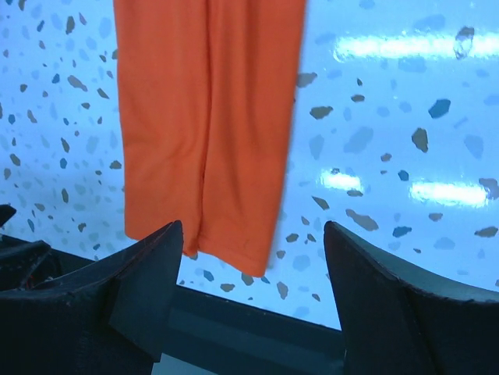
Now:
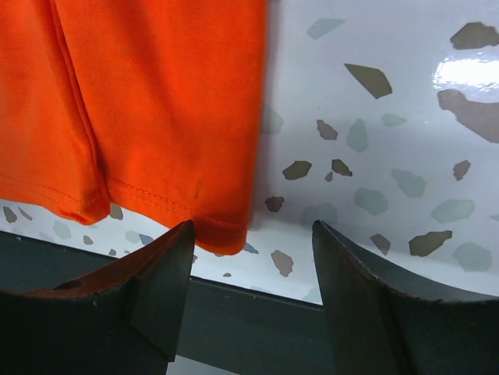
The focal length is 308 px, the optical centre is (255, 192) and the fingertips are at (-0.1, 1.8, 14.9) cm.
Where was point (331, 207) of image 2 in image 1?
[307, 257]
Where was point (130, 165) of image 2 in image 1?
[213, 228]
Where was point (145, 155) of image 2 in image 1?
[223, 224]
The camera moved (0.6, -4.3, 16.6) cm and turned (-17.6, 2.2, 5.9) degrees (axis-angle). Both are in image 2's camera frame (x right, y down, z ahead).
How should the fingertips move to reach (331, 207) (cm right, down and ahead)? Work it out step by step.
Same point in image 1: (307, 257)
Lens distortion: small
Corrected for the turn = (307, 257) rotated by (17.6, -2.2, -5.9) degrees = (296, 156)
Parallax in y = 156 - 207 = -51 px
Pixels from centre = 156 - 192 = -36 px
Depth = (focal length * move down - pixels from centre * move ahead) / parallax = (308 * (-4.3) - (-36) * 16.6) / (-51) = (-1324.4 - (-597.6)) / (-51) = -726.8 / (-51) = 14.3 cm
Right of the camera = (x - centre x) * depth / focal length = (331 - 255) * 14.3 / 308 = 3.5 cm
Down from the camera = (y - centre y) * depth / focal length = (207 - 192) * 14.3 / 308 = 0.7 cm
From the fingertips = (right, down, depth) - fingertips = (3.5, 0.7, 14.3) - (-0.1, 1.8, 14.9) = (3.6, -1.1, -0.6) cm
Would closing now pinch that exact spot? maybe
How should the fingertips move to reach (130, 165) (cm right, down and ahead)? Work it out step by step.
Same point in image 1: (213, 228)
Lens distortion: small
Corrected for the turn = (213, 228) rotated by (17.6, -2.2, -5.9) degrees = (199, 137)
Parallax in x = 199 - 130 = 69 px
Pixels from centre = 199 - 255 = -56 px
Depth = (focal length * move right - pixels from centre * move ahead) / parallax = (308 * 0.6 - (-56) * 16.6) / 69 = (184.8 - (-929.6)) / 69 = 1114.4 / 69 = 16.2 cm
Right of the camera = (x - centre x) * depth / focal length = (130 - 255) * 16.2 / 308 = -6.6 cm
Down from the camera = (y - centre y) * depth / focal length = (165 - 192) * 16.2 / 308 = -1.4 cm
From the fingertips = (right, down, depth) - fingertips = (-6.6, -1.4, 16.2) - (-0.1, 1.8, 14.9) = (-6.5, -3.2, 1.3) cm
Would closing now pinch that exact spot? no
